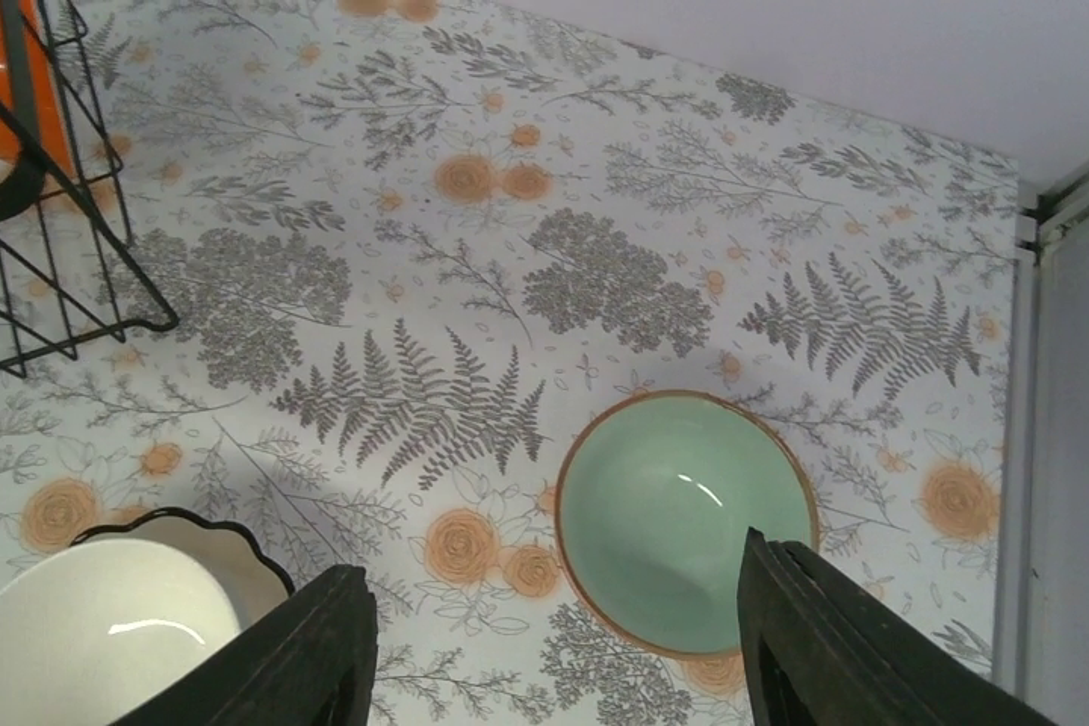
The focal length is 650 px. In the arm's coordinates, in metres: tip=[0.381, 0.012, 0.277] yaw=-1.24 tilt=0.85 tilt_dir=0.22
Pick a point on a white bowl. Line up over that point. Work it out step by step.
White bowl: pixel (112, 616)
Going straight down, the gripper lands at: (503, 633)
Offset right in the picture ≈ -0.193 m
Offset up in the picture ≈ 0.006 m
Picture right, in the arm's axes = (cos(yaw), sin(yaw)) = (cos(-1.24), sin(-1.24)) = (0.325, -0.946)
Picture up, in the arm's axes = (-sin(yaw), cos(yaw)) = (0.946, 0.325)
Move = offset right * picture right + offset up * picture up = -0.193 * (0.325, -0.946) + 0.006 * (0.946, 0.325) = (-0.057, 0.185) m
Target = tip + move = (0.381, 0.012) + (-0.057, 0.185) = (0.324, 0.197) m
Length of the move = sqrt((-0.057)^2 + 0.185^2) = 0.194 m
Already lined up (within 0.02 m)? 0.194 >= 0.02, so no
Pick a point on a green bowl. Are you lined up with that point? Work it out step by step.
Green bowl: pixel (682, 475)
Going straight down, the gripper lands at: (503, 633)
Offset right in the picture ≈ 0.089 m
Offset up in the picture ≈ 0.075 m
Picture right, in the arm's axes = (cos(yaw), sin(yaw)) = (cos(-1.24), sin(-1.24)) = (0.325, -0.946)
Picture up, in the arm's axes = (-sin(yaw), cos(yaw)) = (0.946, 0.325)
Move = offset right * picture right + offset up * picture up = 0.089 * (0.325, -0.946) + 0.075 * (0.946, 0.325) = (0.100, -0.060) m
Target = tip + move = (0.381, 0.012) + (0.100, -0.060) = (0.481, -0.048) m
Length of the move = sqrt(0.100^2 + (-0.060)^2) = 0.117 m
Lined up (within 0.02 m)? 0.117 >= 0.02, so no
